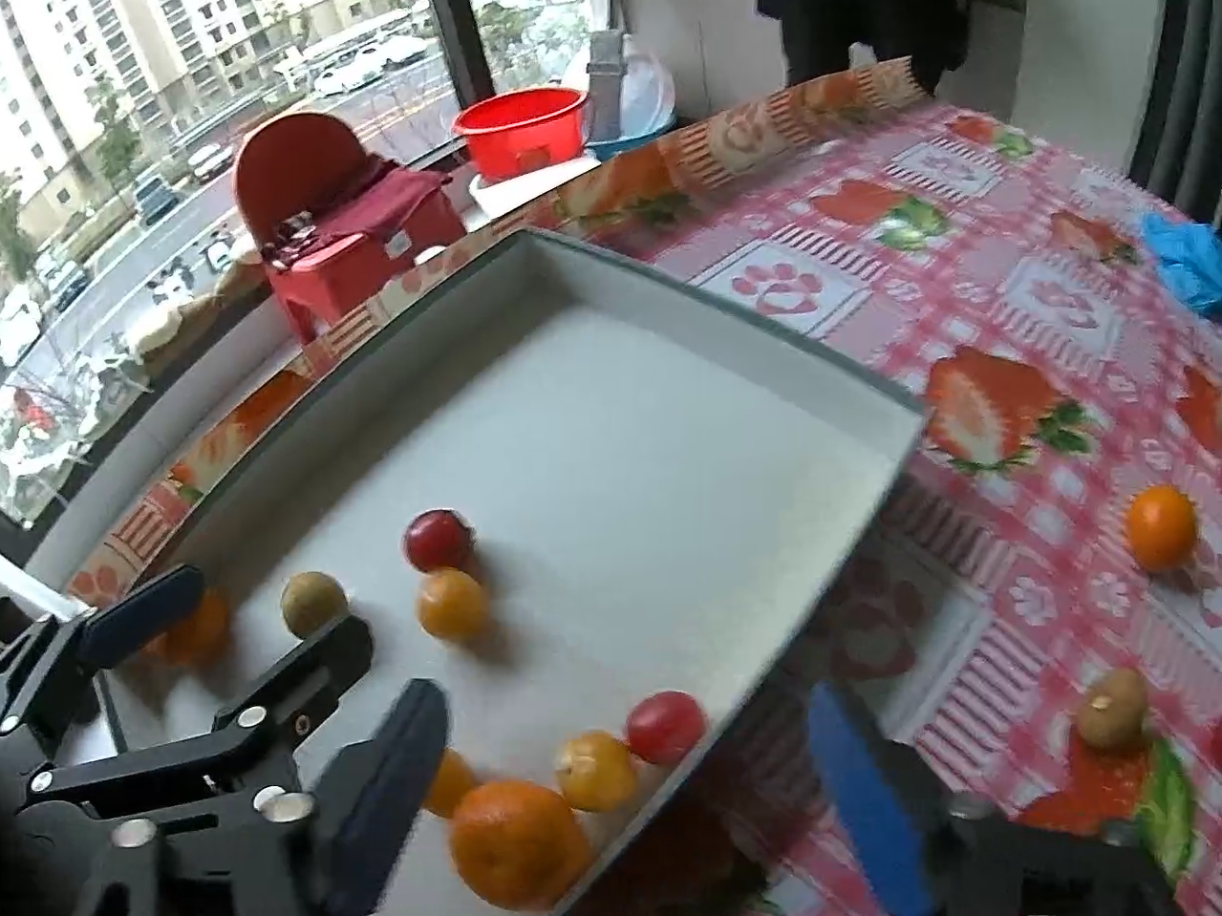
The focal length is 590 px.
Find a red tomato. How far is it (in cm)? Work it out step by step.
Position in the image: (665, 726)
Endpoints: (636, 754), (693, 698)
Apparent size = √((693 − 636)² + (754 − 698)²) = 80 px
True size ≈ 2.2 cm
Depth = focal length × true size / apparent size = 590 × 2.2 / 80 = 16.2 cm
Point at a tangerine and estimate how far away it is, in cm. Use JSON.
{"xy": [516, 842], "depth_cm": 12.8}
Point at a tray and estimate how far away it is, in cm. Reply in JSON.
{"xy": [665, 472], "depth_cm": 21.5}
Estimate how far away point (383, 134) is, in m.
1.421
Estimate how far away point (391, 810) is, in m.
0.078
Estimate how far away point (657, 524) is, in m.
0.205
